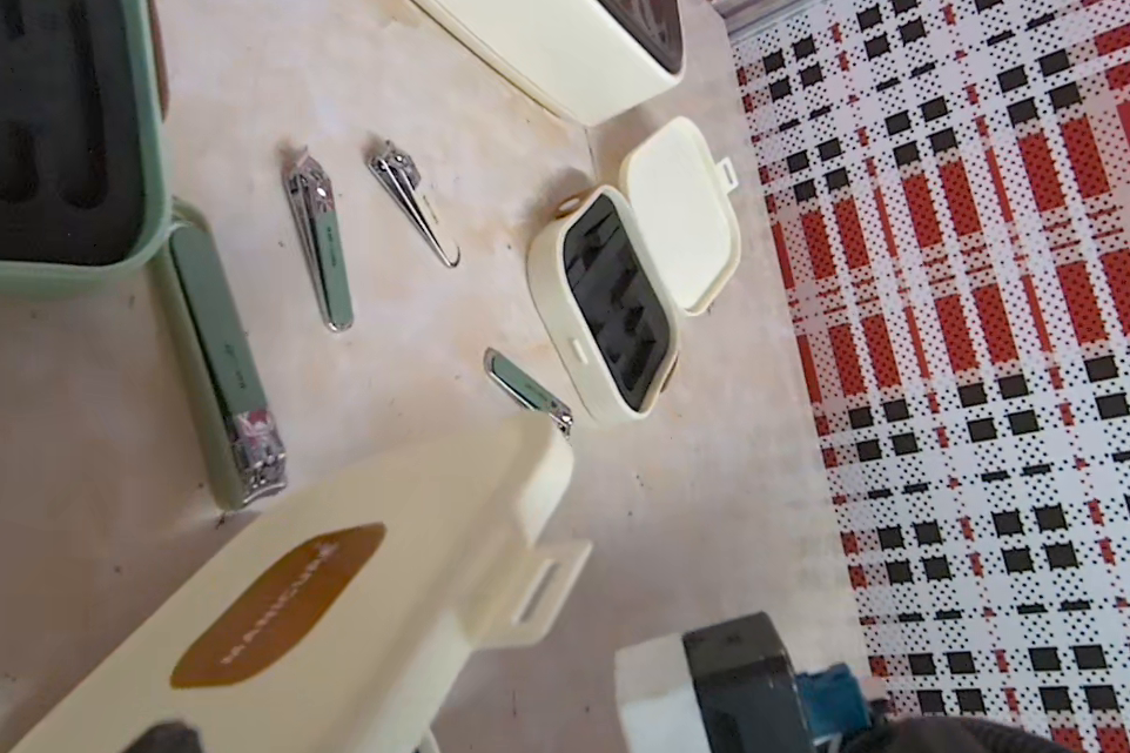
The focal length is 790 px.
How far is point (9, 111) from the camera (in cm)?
19.6
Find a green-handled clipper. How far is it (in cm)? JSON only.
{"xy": [240, 436], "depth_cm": 22.5}
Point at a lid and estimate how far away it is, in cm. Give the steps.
Position in the image: (678, 187)
Edges: (658, 129), (721, 288)
Apparent size = sqrt((721 - 658)**2 + (288 - 129)**2) = 171 px
Physical size ~ 10.9 cm
Depth = focal length * physical size / apparent size = 790 * 10.9 / 171 = 50.4 cm
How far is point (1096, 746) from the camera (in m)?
0.67
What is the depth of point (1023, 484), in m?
0.71
